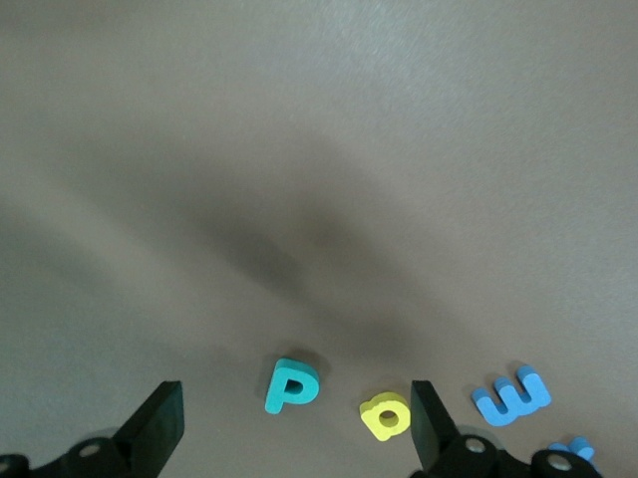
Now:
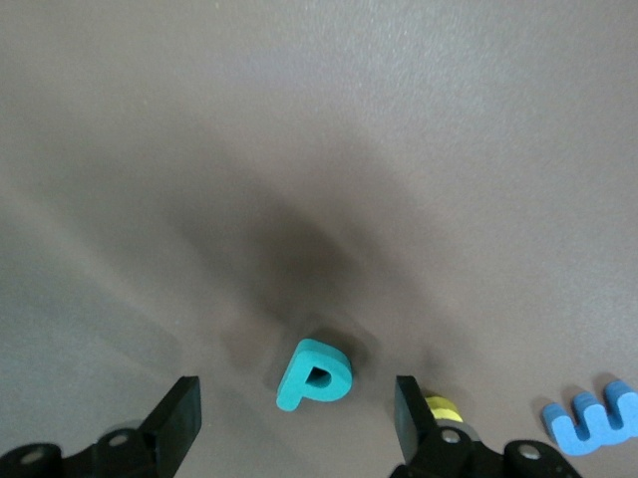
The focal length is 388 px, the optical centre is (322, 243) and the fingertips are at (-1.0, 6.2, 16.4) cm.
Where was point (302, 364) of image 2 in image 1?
[280, 378]
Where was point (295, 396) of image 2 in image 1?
[278, 402]
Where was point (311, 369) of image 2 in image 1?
[287, 381]
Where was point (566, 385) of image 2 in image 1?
[487, 373]
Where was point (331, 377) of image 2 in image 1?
[303, 386]
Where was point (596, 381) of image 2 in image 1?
[510, 367]
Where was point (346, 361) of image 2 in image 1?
[313, 373]
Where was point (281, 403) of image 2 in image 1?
[268, 408]
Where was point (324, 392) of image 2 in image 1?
[299, 397]
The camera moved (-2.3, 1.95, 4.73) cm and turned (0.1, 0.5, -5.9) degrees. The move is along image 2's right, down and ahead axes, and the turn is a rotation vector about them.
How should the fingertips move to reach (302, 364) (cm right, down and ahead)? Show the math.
Match in image 1: (280, 378)
Lens distortion: small
Corrected for the turn = (280, 378) rotated by (-0.1, -0.5, 5.9) degrees = (263, 374)
Shift in x = 263 - 302 = -39 px
Pixels from centre = 263 - 322 = -59 px
Depth = (focal length * move right - pixels from centre * move ahead) / shift = (388 * (-2.3) - (-59) * 4.73) / (-39) = (-892.4 - (-279.07)) / (-39) = -613.33 / (-39) = 15.7 cm
Right of the camera = (x - centre x) * depth / focal length = (302 - 322) * 15.7 / 388 = -0.8 cm
Down from the camera = (y - centre y) * depth / focal length = (364 - 243) * 15.7 / 388 = 4.9 cm
Offset = (right, down, depth) - fingertips = (-0.8, 4.9, 15.7) - (-1.0, 6.2, 16.4) = (0.2, -1.3, -0.7) cm
Between the fingers? maybe
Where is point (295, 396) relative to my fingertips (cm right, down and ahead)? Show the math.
Match in image 1: (278, 402)
Lens distortion: small
Corrected for the turn = (278, 402) rotated by (-0.1, -0.5, 5.9) degrees = (258, 397)
Shift in x = 258 - 295 = -37 px
Pixels from centre = 258 - 322 = -64 px
Depth = (focal length * move right - pixels from centre * move ahead) / shift = (388 * (-2.3) - (-64) * 4.73) / (-37) = (-892.4 - (-302.72)) / (-37) = -589.68 / (-37) = 15.9 cm
Right of the camera = (x - centre x) * depth / focal length = (295 - 322) * 15.9 / 388 = -1.1 cm
Down from the camera = (y - centre y) * depth / focal length = (396 - 243) * 15.9 / 388 = 6.3 cm
Offset = (right, down, depth) - fingertips = (-1.1, 6.3, 15.9) - (-1.0, 6.2, 16.4) = (-0.1, 0.1, -0.5) cm
Between the fingers? yes
